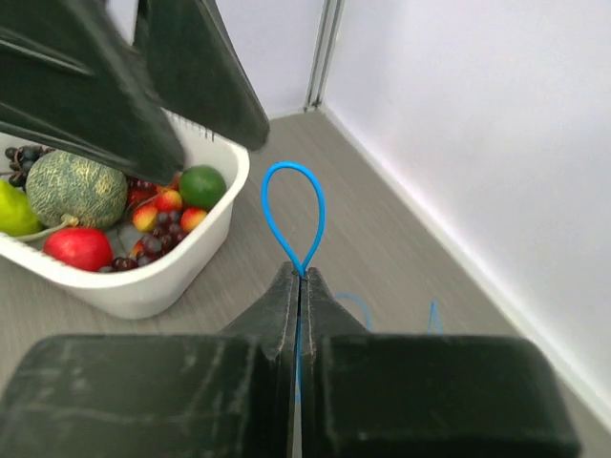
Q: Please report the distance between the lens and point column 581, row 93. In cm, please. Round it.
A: 44
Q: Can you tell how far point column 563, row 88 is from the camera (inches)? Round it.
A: 18
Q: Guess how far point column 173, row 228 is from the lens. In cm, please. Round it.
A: 51
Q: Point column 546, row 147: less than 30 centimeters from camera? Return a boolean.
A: false
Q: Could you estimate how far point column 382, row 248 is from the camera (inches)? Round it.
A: 25
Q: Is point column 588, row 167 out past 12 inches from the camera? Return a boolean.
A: true
